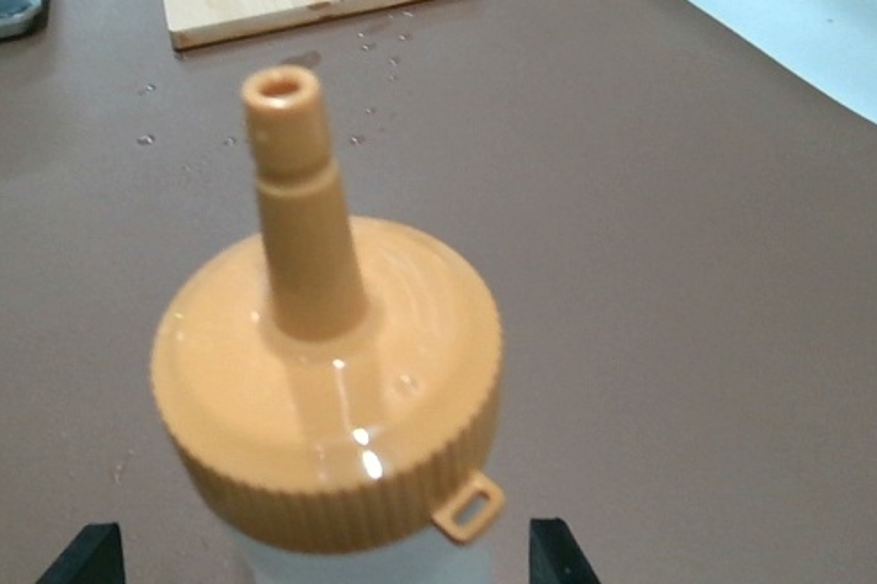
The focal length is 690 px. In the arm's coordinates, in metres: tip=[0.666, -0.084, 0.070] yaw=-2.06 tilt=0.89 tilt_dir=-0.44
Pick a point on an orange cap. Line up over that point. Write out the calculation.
Orange cap: at (328, 383)
Going straight down, the gripper lands at: (328, 529)
Gap right in the image ≈ 0.010 m
Gap up in the image ≈ -0.017 m, ignoring height (the point only appears above the landing spot because of the viewpoint)
Image right, in the arm's axes = (cos(yaw), sin(yaw)) = (cos(-2.06), sin(-2.06)) = (-0.470, -0.883)
Image up, in the arm's axes = (-sin(yaw), cos(yaw)) = (0.883, -0.470)
Move = gap right × image right + gap up × image up = 0.010 × (-0.470, -0.883) + (-0.017) × (0.883, -0.470) = (-0.020, -0.001) m
Target = tip + move = (0.666, -0.084) + (-0.020, -0.001) = (0.646, -0.085) m
Distance to move = √((-0.020)² + (-0.001)²) = 0.02002 m
Lined up before the move (within 0.02 m)? 0.02002 ≥ 0.02, so no
